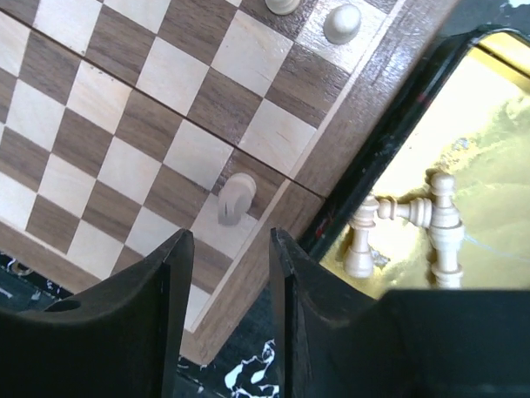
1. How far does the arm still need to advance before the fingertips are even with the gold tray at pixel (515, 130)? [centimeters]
6.3 centimeters
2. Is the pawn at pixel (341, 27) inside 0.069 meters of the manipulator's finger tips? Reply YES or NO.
NO
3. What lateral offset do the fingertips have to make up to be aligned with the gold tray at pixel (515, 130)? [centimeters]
Right 14.5 centimeters
